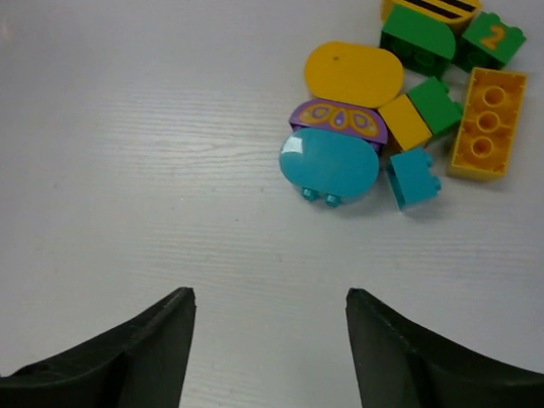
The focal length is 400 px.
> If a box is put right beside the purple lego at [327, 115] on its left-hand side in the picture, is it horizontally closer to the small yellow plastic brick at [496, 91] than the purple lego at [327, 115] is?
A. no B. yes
A.
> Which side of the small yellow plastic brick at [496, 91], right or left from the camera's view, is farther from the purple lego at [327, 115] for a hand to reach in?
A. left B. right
B.
